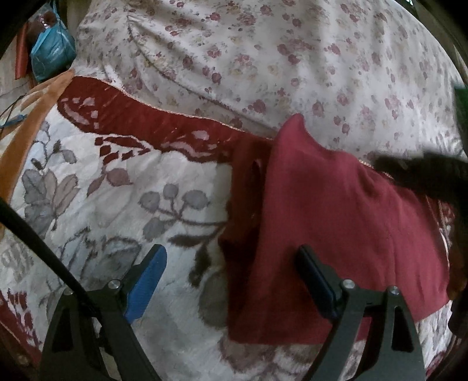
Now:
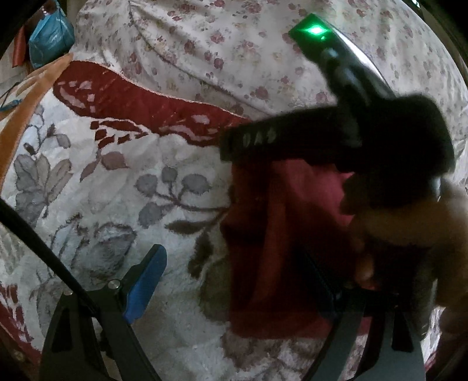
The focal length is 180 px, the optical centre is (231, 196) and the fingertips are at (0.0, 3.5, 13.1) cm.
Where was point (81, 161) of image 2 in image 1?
[87, 176]
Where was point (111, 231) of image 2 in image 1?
[118, 245]
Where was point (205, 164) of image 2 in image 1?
[204, 180]
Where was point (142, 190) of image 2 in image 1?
[146, 207]
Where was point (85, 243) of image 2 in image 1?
[94, 255]
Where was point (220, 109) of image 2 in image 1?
[219, 123]
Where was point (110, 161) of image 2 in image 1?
[115, 177]
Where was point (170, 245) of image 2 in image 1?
[172, 257]
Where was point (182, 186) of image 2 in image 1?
[183, 202]
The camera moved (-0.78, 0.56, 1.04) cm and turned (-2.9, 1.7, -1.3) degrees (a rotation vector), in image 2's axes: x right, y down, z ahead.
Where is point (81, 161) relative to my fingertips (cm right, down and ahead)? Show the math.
In image 1: (87, 176)
Lens distortion: too large to triangulate
Depth by eye: about 19.0 cm
Right of the camera: about -21.9 cm
Down from the camera: about -5.2 cm
Offset = (right, down, depth) - fingertips = (-21.9, -5.2, 19.0) - (0.0, 3.5, 13.1) = (-21.9, -8.7, 5.9) cm
Between the fingers? no
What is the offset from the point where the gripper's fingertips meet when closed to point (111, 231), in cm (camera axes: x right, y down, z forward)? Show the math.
In image 1: (118, 245)
Lens distortion: too large to triangulate
Depth by eye: about 11.9 cm
Right of the camera: about -9.6 cm
Down from the camera: about 2.8 cm
Offset = (right, down, depth) - fingertips = (-9.6, 2.8, 11.9) - (0.0, 3.5, 13.1) = (-9.6, -0.7, -1.2) cm
Between the fingers? no
